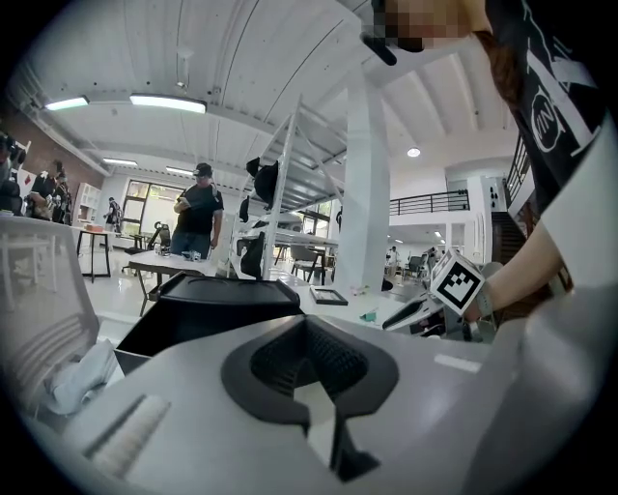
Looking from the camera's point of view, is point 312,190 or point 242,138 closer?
point 312,190

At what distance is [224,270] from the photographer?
2.843 meters

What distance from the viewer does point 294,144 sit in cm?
119.1

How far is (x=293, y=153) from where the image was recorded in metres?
1.329

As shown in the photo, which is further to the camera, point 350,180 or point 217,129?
point 217,129

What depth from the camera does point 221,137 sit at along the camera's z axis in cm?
235.1

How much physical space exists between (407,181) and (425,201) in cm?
138.3

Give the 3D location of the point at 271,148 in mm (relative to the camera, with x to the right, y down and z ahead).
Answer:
(-323, -942, 1257)

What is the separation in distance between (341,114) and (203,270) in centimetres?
251.7

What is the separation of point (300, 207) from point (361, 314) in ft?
5.031

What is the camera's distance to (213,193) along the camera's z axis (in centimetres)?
153.2

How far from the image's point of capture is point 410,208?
595.6 cm

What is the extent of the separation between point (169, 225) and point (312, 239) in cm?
570.6

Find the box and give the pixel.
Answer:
[146, 334]

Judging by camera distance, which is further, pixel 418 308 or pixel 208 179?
pixel 208 179

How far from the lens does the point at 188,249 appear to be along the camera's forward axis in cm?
143.3

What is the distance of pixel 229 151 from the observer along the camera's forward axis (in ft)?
9.325

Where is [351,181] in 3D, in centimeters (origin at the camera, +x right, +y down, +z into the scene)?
(31.1, -41.9, 89.3)
